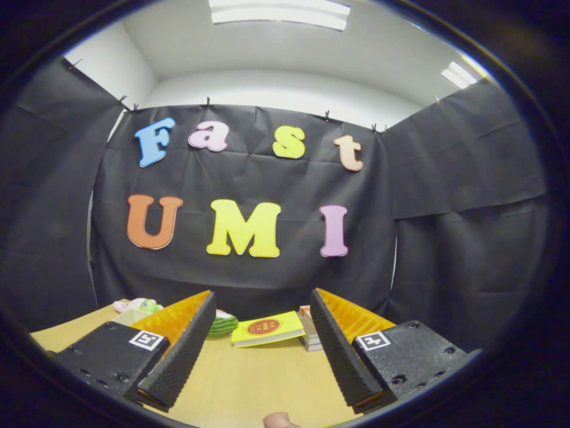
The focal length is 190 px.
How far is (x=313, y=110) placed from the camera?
1.043m

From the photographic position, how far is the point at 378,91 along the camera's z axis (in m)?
1.181

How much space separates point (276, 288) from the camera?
77.0 cm

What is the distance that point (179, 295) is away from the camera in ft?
2.224

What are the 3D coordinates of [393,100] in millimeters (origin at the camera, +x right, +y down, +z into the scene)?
(1013, -1137, 1173)

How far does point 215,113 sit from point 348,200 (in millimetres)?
887

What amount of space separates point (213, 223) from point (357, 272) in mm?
733

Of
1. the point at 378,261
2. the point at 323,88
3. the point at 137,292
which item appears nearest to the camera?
the point at 137,292

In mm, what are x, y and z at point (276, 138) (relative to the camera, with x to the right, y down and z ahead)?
(-32, -435, 900)

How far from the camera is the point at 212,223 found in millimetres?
770

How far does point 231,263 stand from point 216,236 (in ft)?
0.477

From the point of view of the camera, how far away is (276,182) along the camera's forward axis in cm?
85.9

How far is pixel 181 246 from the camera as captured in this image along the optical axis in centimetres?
72.2

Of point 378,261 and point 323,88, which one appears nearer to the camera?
point 378,261

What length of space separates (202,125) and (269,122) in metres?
0.357

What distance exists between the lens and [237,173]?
2.707 ft

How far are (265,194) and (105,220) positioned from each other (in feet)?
2.699

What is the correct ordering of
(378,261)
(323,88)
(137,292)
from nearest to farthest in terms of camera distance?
(137,292), (378,261), (323,88)

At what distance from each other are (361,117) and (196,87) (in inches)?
47.41

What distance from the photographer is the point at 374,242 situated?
0.904 m

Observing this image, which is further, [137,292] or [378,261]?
[378,261]

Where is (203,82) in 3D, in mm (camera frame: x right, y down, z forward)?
(-559, -1139, 988)

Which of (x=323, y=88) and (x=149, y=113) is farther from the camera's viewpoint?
(x=323, y=88)
